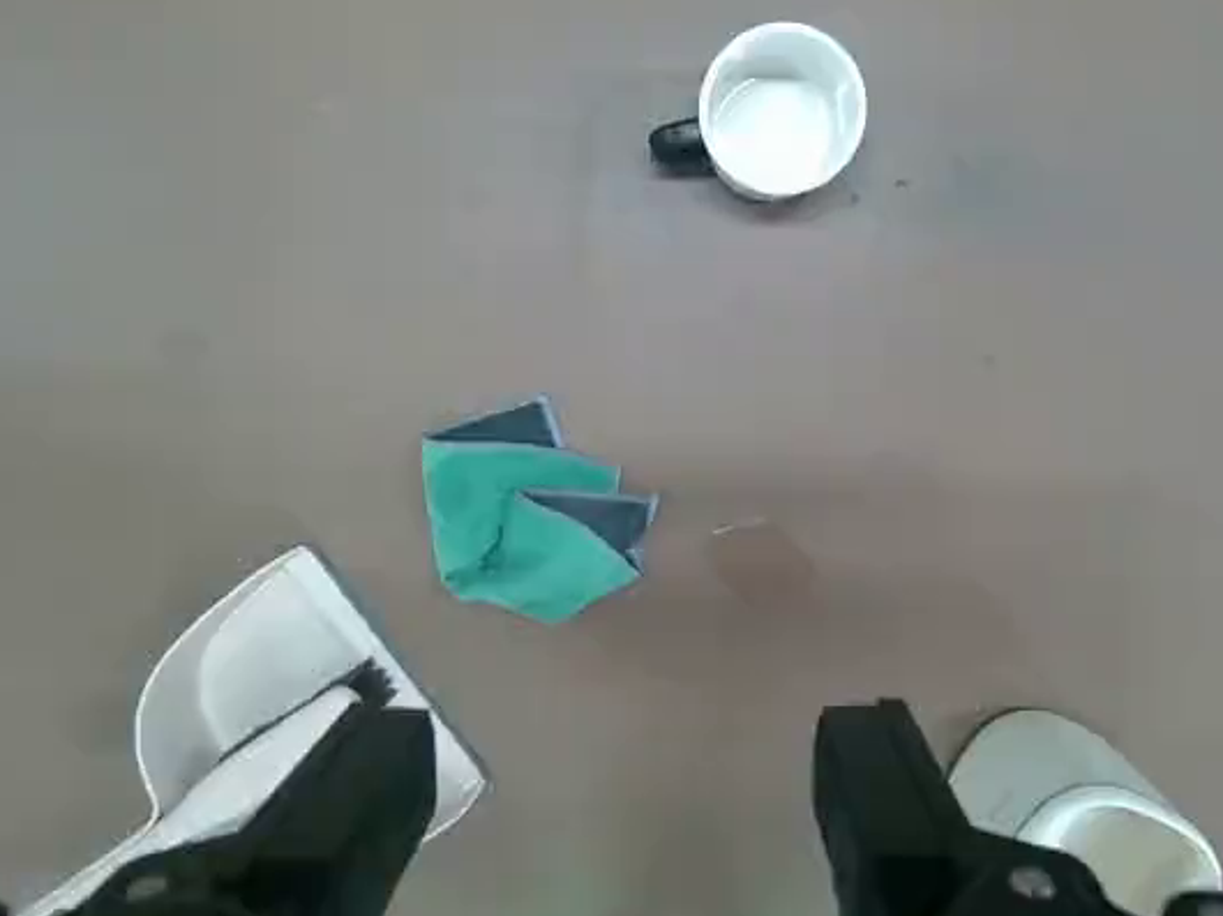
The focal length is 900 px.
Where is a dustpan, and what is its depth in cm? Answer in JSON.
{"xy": [271, 684], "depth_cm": 65.2}
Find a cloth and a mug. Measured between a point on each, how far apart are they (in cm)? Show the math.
Cloth: at (518, 524), depth ≈ 62.0 cm
Mug: at (783, 109), depth ≈ 57.8 cm
Offset in the image plane ≈ 32.7 cm
Depth offset = 62.0 − 57.8 = 4.2 cm
Total distance = √(offset in the image plane² + depth offset²) = √(32.7² + 4.2²) = 33.0 cm
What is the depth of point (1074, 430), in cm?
62.5
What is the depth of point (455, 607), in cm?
64.7
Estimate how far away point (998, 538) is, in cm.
63.8
